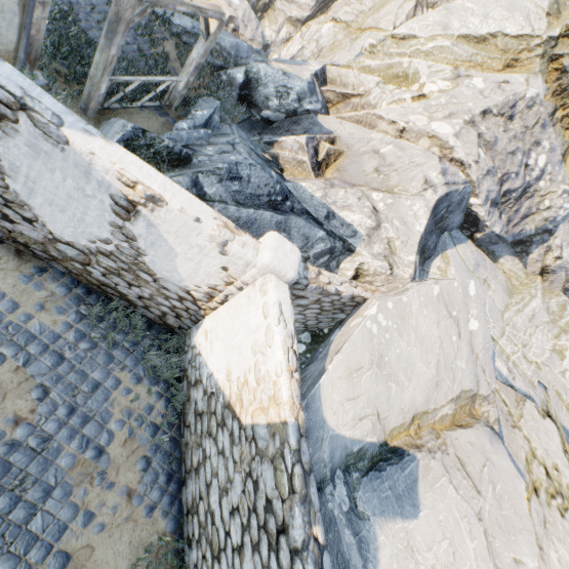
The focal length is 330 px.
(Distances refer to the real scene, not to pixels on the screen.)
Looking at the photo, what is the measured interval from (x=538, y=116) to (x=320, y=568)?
16271 millimetres

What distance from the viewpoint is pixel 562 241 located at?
16.3 meters

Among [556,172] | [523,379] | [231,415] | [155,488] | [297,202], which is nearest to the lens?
[231,415]

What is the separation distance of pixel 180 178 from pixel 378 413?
590cm

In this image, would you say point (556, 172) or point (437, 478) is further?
point (556, 172)

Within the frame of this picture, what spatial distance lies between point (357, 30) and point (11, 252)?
24.0 metres

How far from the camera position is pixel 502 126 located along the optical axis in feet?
40.2

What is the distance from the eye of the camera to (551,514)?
671cm

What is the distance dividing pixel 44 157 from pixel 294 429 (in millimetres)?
4704

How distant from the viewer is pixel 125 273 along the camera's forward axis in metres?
5.76

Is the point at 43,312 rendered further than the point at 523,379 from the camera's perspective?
No

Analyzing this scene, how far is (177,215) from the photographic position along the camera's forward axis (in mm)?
4612

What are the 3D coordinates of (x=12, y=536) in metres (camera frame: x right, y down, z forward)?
(-3.53, 3.29, 4.17)

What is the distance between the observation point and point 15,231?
540 centimetres

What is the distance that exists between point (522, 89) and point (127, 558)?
1728 cm

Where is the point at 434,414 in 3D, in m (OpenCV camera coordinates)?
(2.87, 2.51, 6.13)

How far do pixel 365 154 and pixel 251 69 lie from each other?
531 centimetres

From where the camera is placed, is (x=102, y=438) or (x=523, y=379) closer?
(x=102, y=438)

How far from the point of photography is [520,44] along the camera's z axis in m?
17.0

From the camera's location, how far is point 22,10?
5.89m

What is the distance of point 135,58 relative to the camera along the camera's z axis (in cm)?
976

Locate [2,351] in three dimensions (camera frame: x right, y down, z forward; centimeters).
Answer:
(-425, 102, 497)

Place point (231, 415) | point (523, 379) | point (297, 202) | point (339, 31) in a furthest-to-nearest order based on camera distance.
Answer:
point (339, 31) → point (523, 379) → point (297, 202) → point (231, 415)
